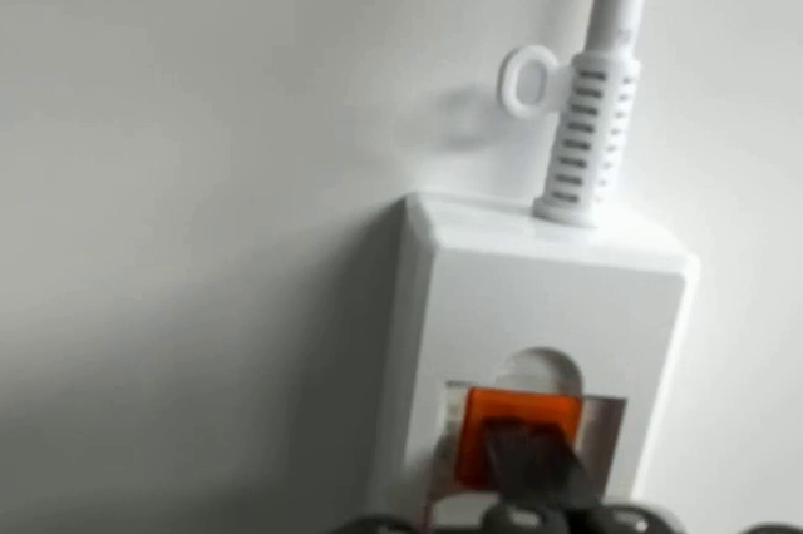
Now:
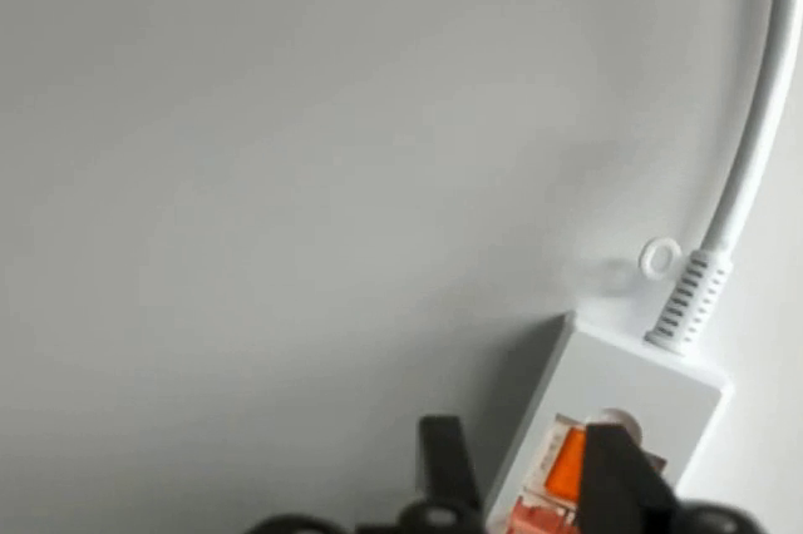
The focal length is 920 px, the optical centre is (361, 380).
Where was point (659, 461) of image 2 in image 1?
[616, 405]
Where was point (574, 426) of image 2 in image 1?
[474, 388]
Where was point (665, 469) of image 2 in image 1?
[626, 412]
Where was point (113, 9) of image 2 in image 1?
out of view
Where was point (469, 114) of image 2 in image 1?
out of view
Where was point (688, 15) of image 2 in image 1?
out of view
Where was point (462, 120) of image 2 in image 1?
out of view
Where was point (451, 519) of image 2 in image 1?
on the gripper
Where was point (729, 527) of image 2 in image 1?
on the gripper
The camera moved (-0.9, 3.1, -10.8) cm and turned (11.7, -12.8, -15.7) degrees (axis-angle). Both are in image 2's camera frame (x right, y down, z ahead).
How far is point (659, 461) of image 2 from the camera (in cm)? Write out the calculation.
In image 1: (616, 405)
Lens distortion: small
With the camera's turn undone = (616, 405) rotated by (-11.7, 12.8, 15.7) degrees = (822, 716)
Disparity in y = 716 - 461 = 255 px
Pixels from centre = 716 - 380 = 336 px
Depth = (focal length * move down - pixels from centre * move ahead) / disparity = (920 * 3.1 - 336 * (-10.8)) / 255 = (2852 - (-3628.8)) / 255 = 6480.8 / 255 = 25.4 cm
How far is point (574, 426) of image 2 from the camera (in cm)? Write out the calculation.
In image 1: (474, 388)
Lens distortion: small
With the camera's turn undone = (474, 388) rotated by (-11.7, 12.8, 15.7) degrees = (662, 646)
Disparity in y = 646 - 426 = 220 px
Pixels from centre = 646 - 380 = 266 px
Depth = (focal length * move down - pixels from centre * move ahead) / disparity = (920 * 3.1 - 266 * (-10.8)) / 220 = (2852 - (-2872.8)) / 220 = 5724.8 / 220 = 26.0 cm
